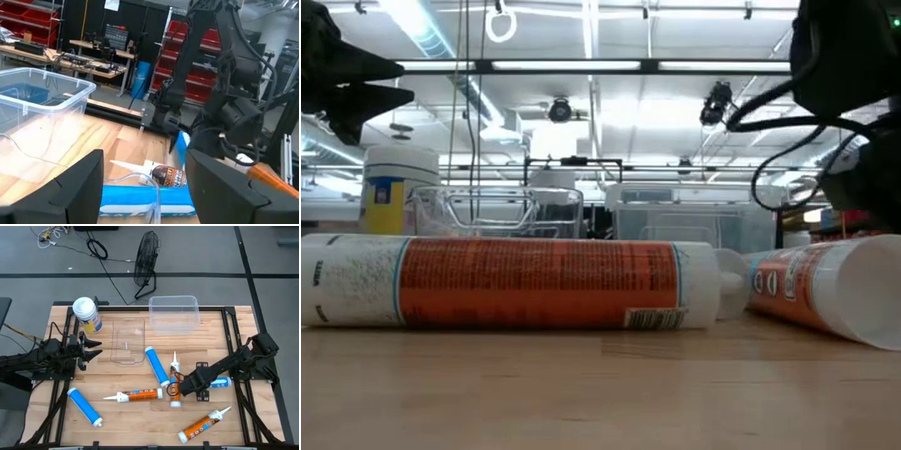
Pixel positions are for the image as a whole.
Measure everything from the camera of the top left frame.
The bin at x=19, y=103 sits 29.6 cm from the gripper's fingertips.
